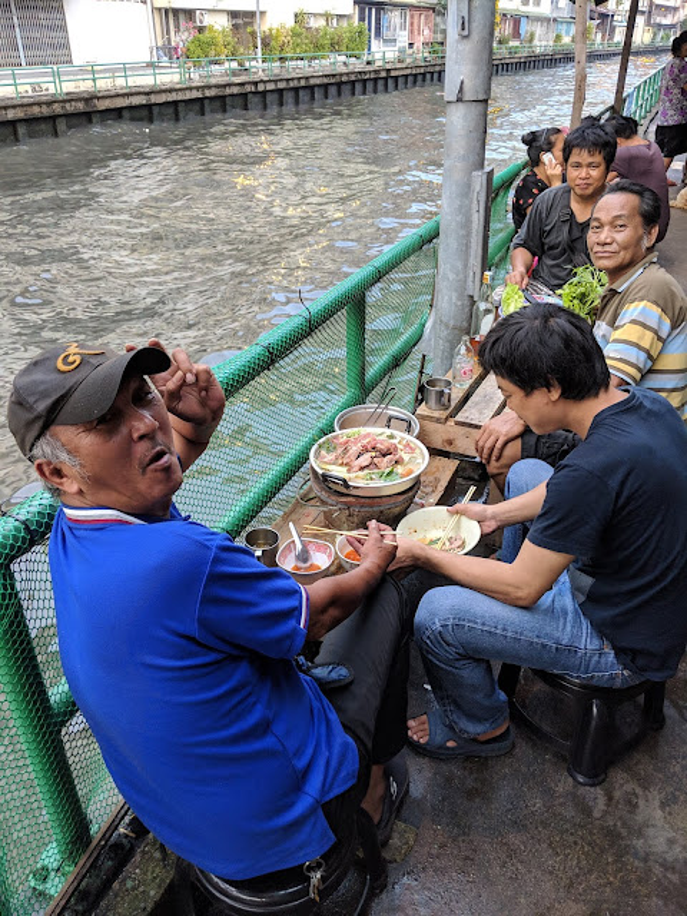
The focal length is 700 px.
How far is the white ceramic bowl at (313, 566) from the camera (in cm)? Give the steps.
Edges: (276, 559), (334, 559)
Physical size ≈ 24.8 cm
Size in pixels = 334 - 276 = 58 px
Distance = focal length × physical size / size in pixels = 700 × 24.8 / 58 = 299.3 cm
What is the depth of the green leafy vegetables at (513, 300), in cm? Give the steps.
Edges: (506, 284), (506, 316)
Physical size ≈ 21.9 cm
Size in pixels = 316 - 284 = 32 px
Distance = focal length × physical size / size in pixels = 700 × 21.9 / 32 = 479.1 cm
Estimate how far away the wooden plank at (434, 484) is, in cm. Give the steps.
Edges: (443, 456), (419, 507)
Physical size ≈ 29.6 cm
Size in pixels = √((443 - 419)² + (507 - 456)²) = 56 px
Distance = focal length × physical size / size in pixels = 700 × 29.6 / 56 = 370.0 cm
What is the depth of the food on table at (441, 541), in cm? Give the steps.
Edges: (410, 536), (465, 545)
Physical size ≈ 24.6 cm
Size in pixels = √((465 - 410)² + (545 - 536)²) = 56 px
Distance = focal length × physical size / size in pixels = 700 × 24.6 / 56 = 307.5 cm
